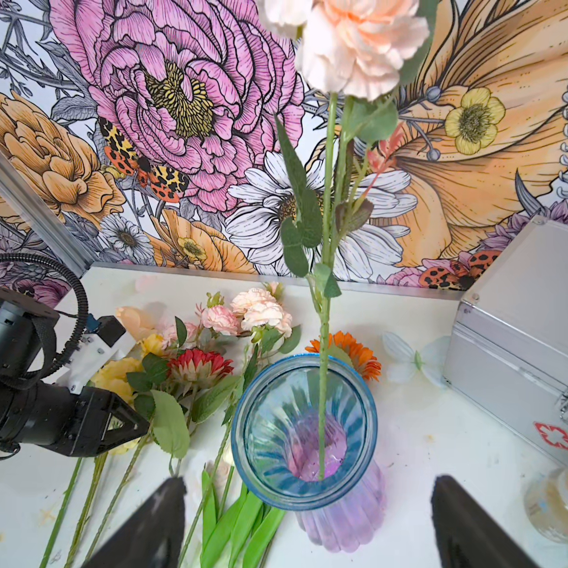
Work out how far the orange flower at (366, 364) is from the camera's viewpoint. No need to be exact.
~431 millimetres
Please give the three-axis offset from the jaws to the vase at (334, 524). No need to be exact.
Right by 24 millimetres, down by 232 millimetres and forward by 132 millimetres
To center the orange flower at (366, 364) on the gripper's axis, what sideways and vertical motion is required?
Right by 74 millimetres and down by 172 millimetres
